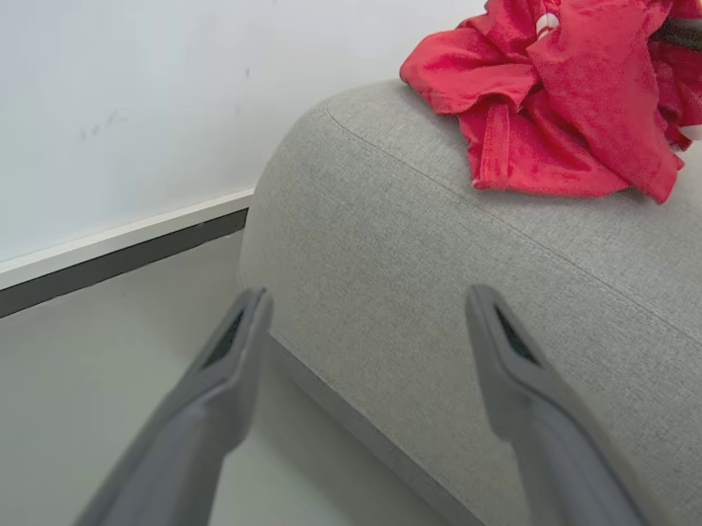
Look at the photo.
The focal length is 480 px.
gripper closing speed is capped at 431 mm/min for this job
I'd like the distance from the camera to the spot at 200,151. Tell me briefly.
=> Somewhere near 62.6 cm.
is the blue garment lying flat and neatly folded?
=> no, it's red and crumpled
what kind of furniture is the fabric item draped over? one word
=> sofa
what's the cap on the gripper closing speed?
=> 431 mm/min
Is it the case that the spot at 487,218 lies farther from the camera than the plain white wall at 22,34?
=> Nope.
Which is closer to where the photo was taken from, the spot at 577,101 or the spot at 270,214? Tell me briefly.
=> That would be the spot at 577,101.
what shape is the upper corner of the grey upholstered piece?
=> rounded and curved
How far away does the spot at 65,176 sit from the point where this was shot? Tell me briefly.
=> The spot at 65,176 sits about 50.1 cm away.
